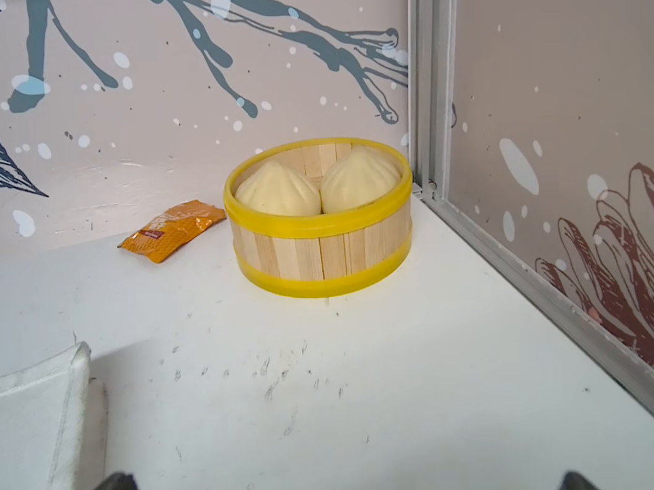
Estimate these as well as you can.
1. To wedge a folded napkin into the gap between the yellow-rimmed bamboo steamer and the orange snack packet located at x=185, y=221, which side of the yellow-rimmed bamboo steamer should it go against, from the camera's view: left or right?
A. left B. right
A.
2. Is the orange snack packet located at x=185, y=221 the wrong answer to 'which is more to the left in this image, the orange snack packet located at x=185, y=221 or the yellow-rimmed bamboo steamer?'
A. no B. yes
A.
